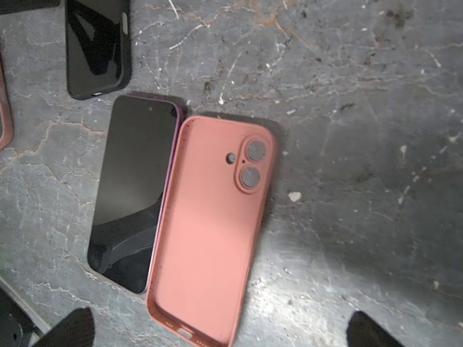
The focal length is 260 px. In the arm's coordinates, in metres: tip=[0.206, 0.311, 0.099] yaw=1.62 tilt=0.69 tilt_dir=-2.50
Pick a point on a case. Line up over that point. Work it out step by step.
Case: at (209, 222)
Spot straight below the gripper: (273, 265)
Error right in the image ≈ -0.046 m
Error up in the image ≈ 0.025 m
Image right, in the arm's axes = (cos(yaw), sin(yaw)) = (cos(1.62), sin(1.62)) = (-0.049, 0.999)
Image up, in the arm's axes = (-sin(yaw), cos(yaw)) = (-0.999, -0.049)
Move = error right × image right + error up × image up = -0.046 × (-0.049, 0.999) + 0.025 × (-0.999, -0.049) = (-0.023, -0.047) m
New position = tip + move = (0.206, 0.311) + (-0.023, -0.047) = (0.183, 0.264) m
Length of the move = √((-0.023)² + (-0.047)²) = 0.052 m
Lined up before the move (within 0.02 m)? 0.052 ≥ 0.02, so no
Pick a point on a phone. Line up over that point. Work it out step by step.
Phone: at (133, 189)
Spot straight below the gripper: (273, 265)
Error right in the image ≈ -0.115 m
Error up in the image ≈ 0.050 m
Image right, in the arm's axes = (cos(yaw), sin(yaw)) = (cos(1.62), sin(1.62)) = (-0.049, 0.999)
Image up, in the arm's axes = (-sin(yaw), cos(yaw)) = (-0.999, -0.049)
Move = error right × image right + error up × image up = -0.115 × (-0.049, 0.999) + 0.050 × (-0.999, -0.049) = (-0.044, -0.117) m
New position = tip + move = (0.206, 0.311) + (-0.044, -0.117) = (0.162, 0.194) m
Length of the move = √((-0.044)² + (-0.117)²) = 0.125 m
Lined up before the move (within 0.02 m)? 0.125 ≥ 0.02, so no
